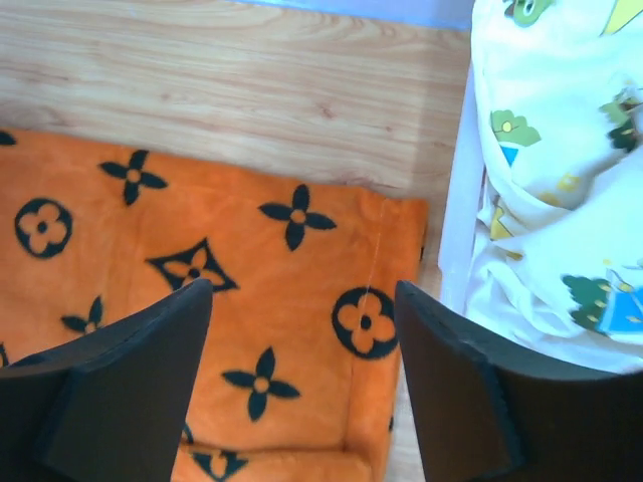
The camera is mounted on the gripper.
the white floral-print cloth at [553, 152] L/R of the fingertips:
right
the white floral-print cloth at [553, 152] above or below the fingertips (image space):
above
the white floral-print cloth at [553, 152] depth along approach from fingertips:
3 in
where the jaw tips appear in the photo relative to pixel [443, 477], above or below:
above
